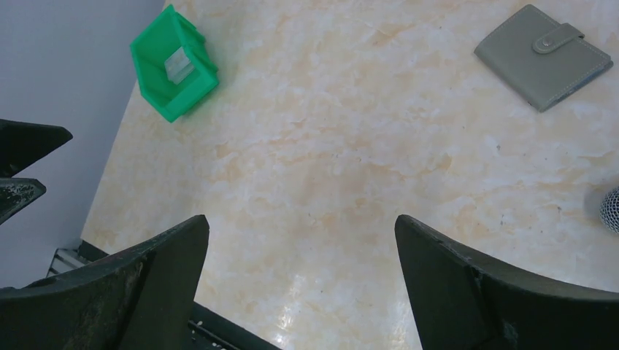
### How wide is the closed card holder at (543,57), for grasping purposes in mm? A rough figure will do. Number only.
108

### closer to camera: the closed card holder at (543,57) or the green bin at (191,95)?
closed card holder

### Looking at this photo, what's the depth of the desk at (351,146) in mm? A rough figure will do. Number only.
430

